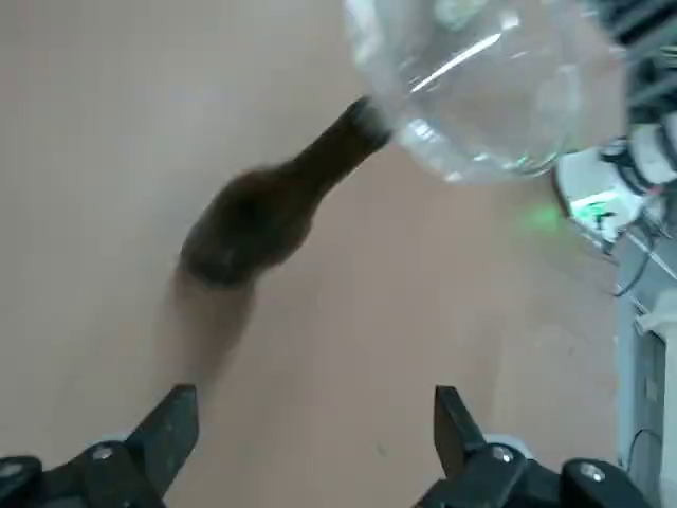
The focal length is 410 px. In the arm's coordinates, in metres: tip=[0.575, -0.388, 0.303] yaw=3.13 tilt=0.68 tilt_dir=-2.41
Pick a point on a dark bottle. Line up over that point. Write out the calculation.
Dark bottle: at (257, 221)
Going straight down, the gripper lands at: (179, 392)
Offset right in the picture ≈ 0.015 m
Offset up in the picture ≈ 0.125 m
Picture right, in the arm's axes = (cos(yaw), sin(yaw)) = (cos(3.13), sin(3.13)) = (-1.000, 0.012)
Picture up, in the arm's axes = (-sin(yaw), cos(yaw)) = (-0.012, -1.000)
Move = offset right × picture right + offset up × picture up = 0.015 × (-1.000, 0.012) + 0.125 × (-0.012, -1.000) = (-0.017, -0.125) m
Target = tip + move = (0.575, -0.388) + (-0.017, -0.125) = (0.558, -0.513) m
Length of the move = √((-0.017)² + (-0.125)²) = 0.126 m
Lined up before moving (within 0.02 m)? 0.126 ≥ 0.02, so no
